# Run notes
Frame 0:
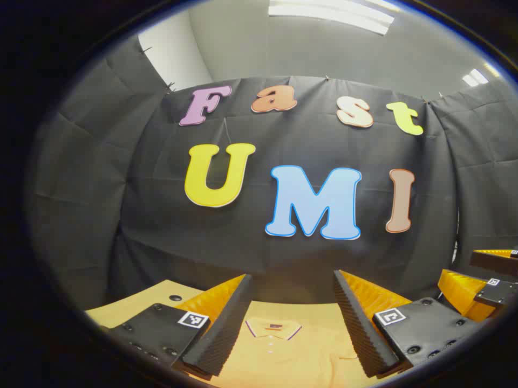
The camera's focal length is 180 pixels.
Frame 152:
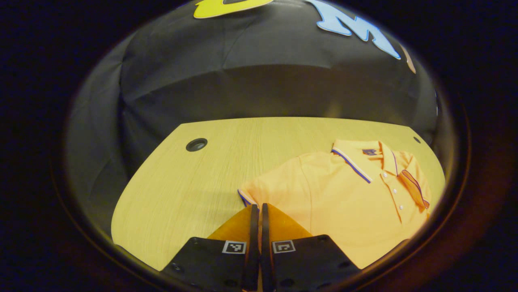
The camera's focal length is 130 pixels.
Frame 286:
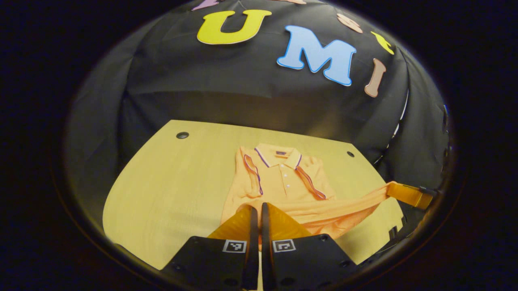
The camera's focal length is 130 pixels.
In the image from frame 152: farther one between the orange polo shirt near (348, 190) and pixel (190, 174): pixel (190, 174)
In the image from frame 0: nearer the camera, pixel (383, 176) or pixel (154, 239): pixel (383, 176)
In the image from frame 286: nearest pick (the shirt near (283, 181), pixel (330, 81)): shirt near (283, 181)
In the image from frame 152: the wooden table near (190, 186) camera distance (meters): 0.18
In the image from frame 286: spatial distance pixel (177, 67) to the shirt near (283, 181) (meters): 0.70
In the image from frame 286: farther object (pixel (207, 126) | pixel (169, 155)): pixel (207, 126)
